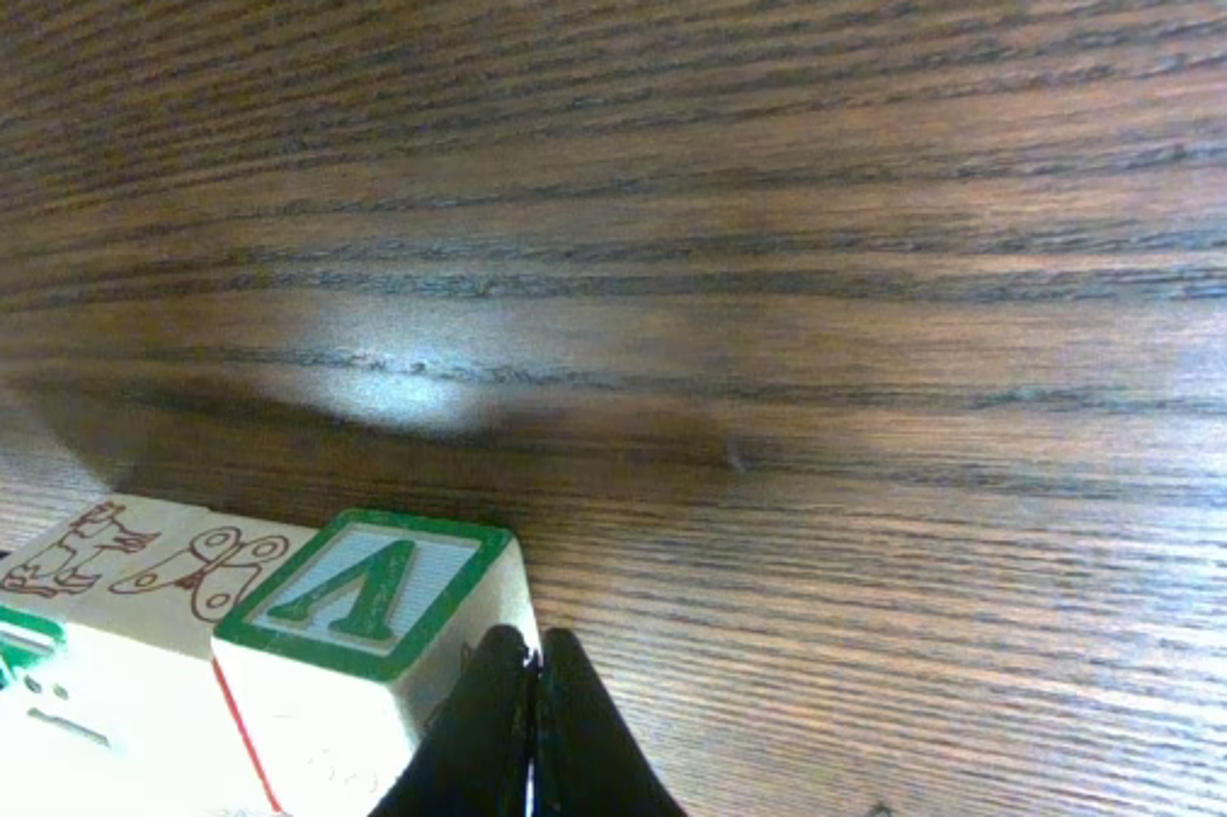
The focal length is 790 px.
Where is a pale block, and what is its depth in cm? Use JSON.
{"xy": [347, 643], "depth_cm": 8.9}
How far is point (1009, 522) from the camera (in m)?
0.077
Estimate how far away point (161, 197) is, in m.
0.110
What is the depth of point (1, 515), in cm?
17.5
